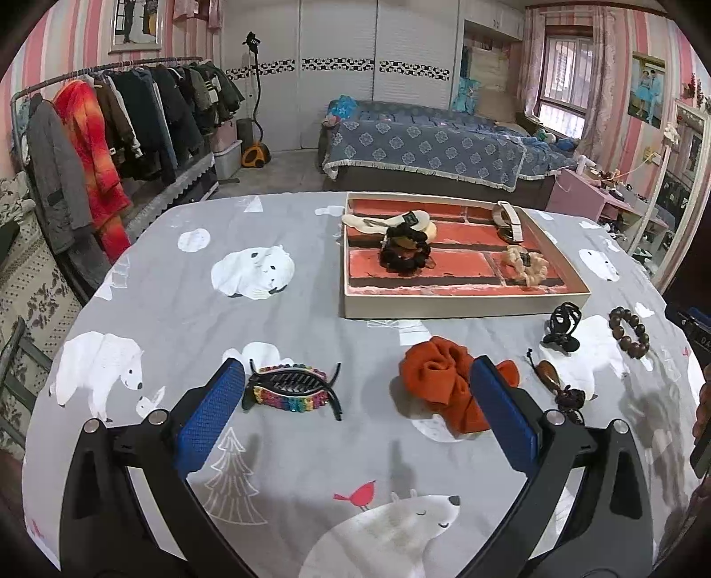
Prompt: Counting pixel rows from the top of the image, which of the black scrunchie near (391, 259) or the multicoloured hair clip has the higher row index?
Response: the multicoloured hair clip

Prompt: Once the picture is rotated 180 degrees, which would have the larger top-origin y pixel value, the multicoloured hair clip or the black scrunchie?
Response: the black scrunchie

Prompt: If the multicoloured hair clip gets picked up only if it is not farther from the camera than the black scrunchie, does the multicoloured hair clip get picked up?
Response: yes

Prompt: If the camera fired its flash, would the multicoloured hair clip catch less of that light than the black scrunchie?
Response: no

